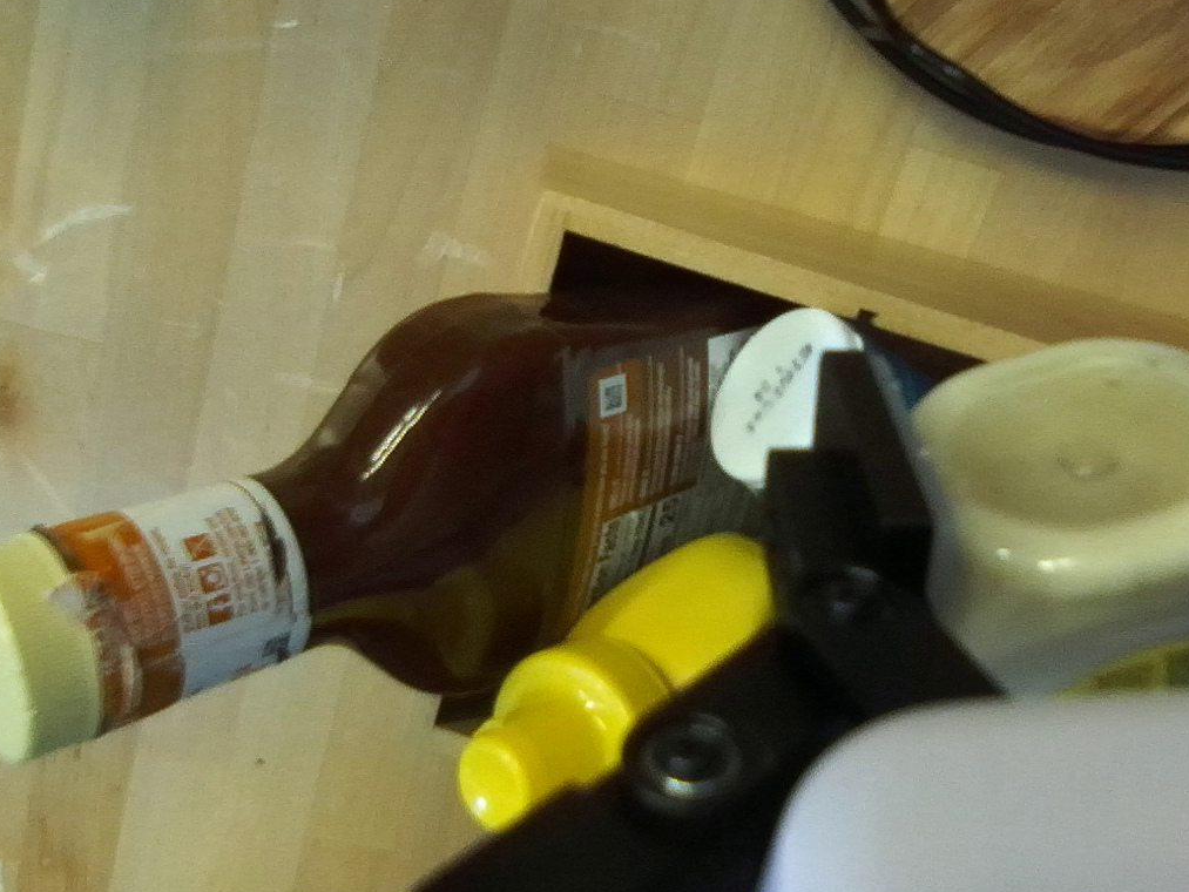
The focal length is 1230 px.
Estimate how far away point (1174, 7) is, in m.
0.302
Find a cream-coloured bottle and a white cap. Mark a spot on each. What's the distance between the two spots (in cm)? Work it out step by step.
Cream-coloured bottle: pixel (1121, 477), depth: about 15.8 cm
White cap: pixel (784, 400), depth: about 26.0 cm
Difference in the image plane: about 3.2 cm
Depth difference = 26.0 - 15.8 = 10.2 cm
Straight-line distance = sqrt(difference in the image plane^2 + depth difference^2) = sqrt(3.2^2 + 10.2^2) = 10.7 cm
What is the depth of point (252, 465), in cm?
35.3
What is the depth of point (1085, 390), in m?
0.171
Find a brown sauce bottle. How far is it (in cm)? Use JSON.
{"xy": [464, 477], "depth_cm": 23.4}
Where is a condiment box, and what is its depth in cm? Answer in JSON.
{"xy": [697, 238], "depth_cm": 26.7}
